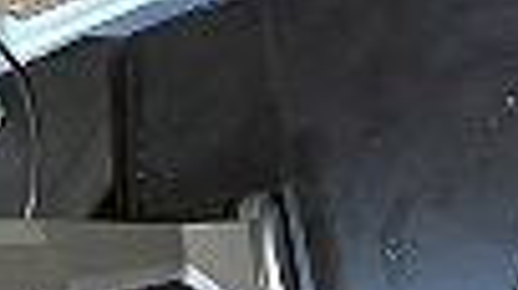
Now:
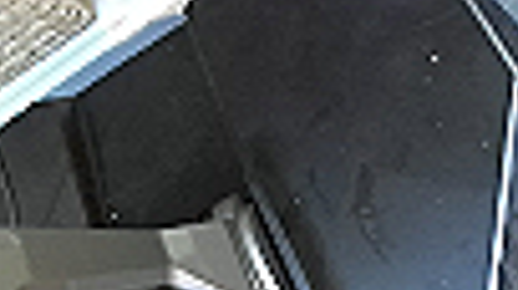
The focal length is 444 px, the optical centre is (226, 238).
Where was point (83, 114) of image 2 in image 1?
[132, 60]
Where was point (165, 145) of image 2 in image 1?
[207, 114]
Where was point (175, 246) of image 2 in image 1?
[194, 244]
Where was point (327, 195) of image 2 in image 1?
[358, 213]
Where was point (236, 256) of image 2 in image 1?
[251, 259]
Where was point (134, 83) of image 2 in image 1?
[191, 41]
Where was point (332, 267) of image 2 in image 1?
[343, 285]
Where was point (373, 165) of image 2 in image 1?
[413, 195]
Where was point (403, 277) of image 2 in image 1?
out of view
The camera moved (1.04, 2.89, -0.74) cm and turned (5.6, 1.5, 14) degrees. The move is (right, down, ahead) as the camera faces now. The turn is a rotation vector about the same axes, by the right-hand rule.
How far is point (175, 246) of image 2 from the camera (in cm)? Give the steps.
In image 1: (194, 244)
Lens distortion: small
Without the rotation = (194, 244) rotated by (-5.6, -1.5, -14) degrees = (190, 296)
Shift in y = 296 - 246 = 50 px
Pixels from centre = 296 - 238 = 58 px
Depth = (focal length · move down - pixels from centre · move ahead) / shift = (444 · 2.89 - 58 · (-0.74)) / 50 = (1283.16 - (-42.92)) / 50 = 1326.08 / 50 = 26.5 cm
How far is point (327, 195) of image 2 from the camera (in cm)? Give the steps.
In image 1: (358, 213)
Lens distortion: small
Without the rotation = (358, 213) rotated by (-5.6, -1.5, -14) degrees = (340, 227)
Shift in y = 227 - 195 = 32 px
Pixels from centre = 227 - 238 = -11 px
Depth = (focal length · move down - pixels from centre · move ahead) / shift = (444 · 2.89 - (-11) · (-0.74)) / 32 = (1283.16 - 8.14) / 32 = 1275.02 / 32 = 39.8 cm
